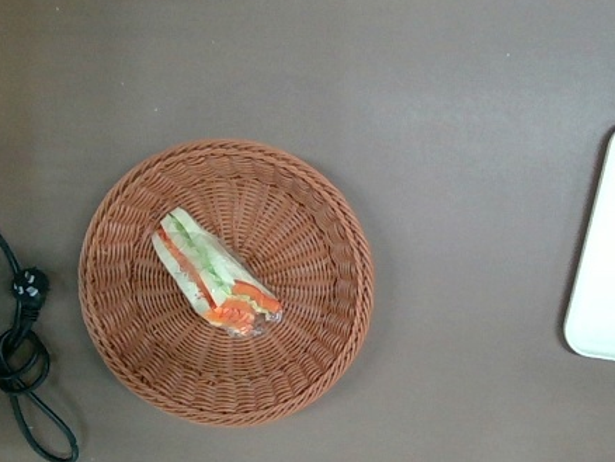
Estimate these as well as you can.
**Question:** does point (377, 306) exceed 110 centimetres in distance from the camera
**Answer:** No

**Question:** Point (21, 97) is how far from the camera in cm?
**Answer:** Depth: 58.8 centimetres.

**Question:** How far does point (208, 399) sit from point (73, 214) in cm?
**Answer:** Somewhere around 24.6 centimetres.

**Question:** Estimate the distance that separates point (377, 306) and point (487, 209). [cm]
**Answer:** It comes to 16.2 centimetres.

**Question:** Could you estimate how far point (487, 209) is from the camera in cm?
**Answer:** Roughly 59.5 centimetres from the viewpoint.

